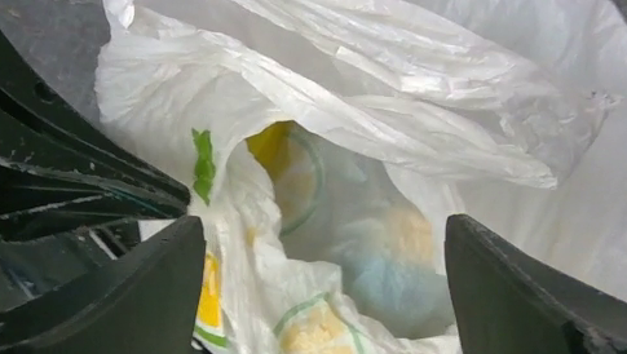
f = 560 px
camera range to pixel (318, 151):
326 mm.
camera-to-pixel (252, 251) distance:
292 mm.
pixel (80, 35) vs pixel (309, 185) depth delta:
101 mm.
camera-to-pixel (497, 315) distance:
103 mm.
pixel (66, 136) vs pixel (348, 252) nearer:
Pixel (66, 136).
